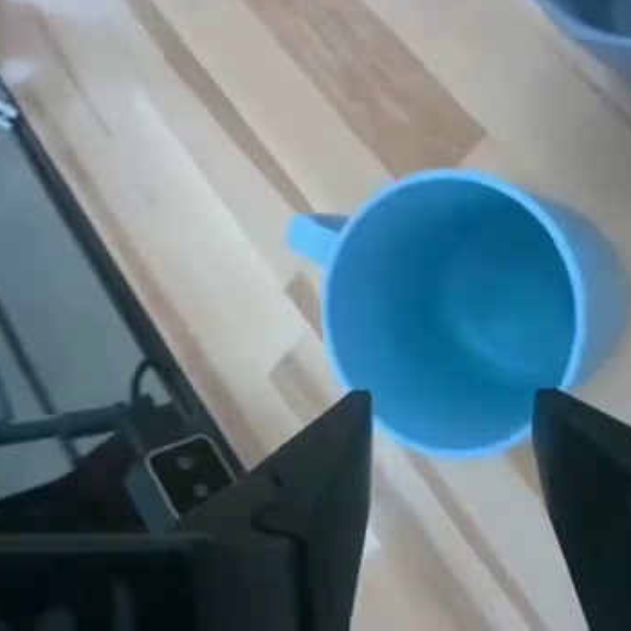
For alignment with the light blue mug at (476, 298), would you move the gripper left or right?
right

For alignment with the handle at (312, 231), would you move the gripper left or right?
left

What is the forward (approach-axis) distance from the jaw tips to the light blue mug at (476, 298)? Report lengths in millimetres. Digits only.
152

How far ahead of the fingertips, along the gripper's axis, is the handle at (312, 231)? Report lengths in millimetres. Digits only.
111

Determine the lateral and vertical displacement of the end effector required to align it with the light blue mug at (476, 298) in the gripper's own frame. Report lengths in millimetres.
right: 25, down: 31

